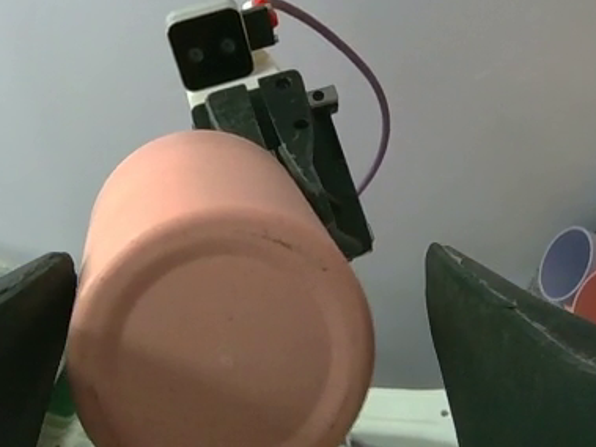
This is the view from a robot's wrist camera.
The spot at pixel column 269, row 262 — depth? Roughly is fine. about 12 centimetres
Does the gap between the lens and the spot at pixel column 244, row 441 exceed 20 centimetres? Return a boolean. false
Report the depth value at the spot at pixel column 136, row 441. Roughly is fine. about 12 centimetres
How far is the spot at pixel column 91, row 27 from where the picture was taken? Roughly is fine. about 71 centimetres
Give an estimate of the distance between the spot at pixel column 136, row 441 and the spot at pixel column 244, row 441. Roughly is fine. about 2 centimetres
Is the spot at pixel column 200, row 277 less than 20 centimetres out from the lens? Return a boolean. true
